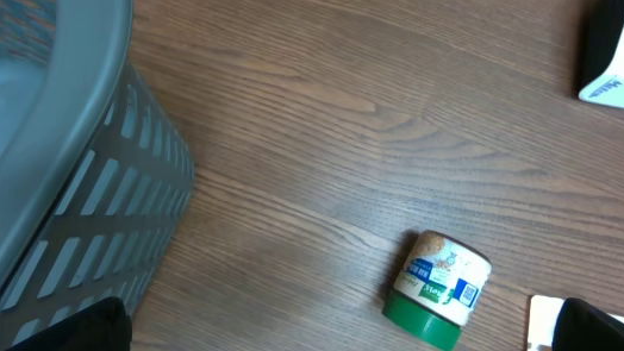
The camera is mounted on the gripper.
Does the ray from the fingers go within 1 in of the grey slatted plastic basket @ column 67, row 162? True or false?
false
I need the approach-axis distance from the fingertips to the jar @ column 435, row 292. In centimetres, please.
It's 16.8 cm.
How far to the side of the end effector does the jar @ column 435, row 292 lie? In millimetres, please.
Should be 89 mm right.
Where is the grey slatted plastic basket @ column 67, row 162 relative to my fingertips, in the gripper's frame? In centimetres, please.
Move 6.5 cm left, 3.4 cm up and 2.0 cm forward.
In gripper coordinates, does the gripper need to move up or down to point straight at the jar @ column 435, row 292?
In the gripper's own frame, the vertical direction toward the jar @ column 435, row 292 is down.
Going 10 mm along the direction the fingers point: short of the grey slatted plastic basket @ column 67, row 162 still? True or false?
true
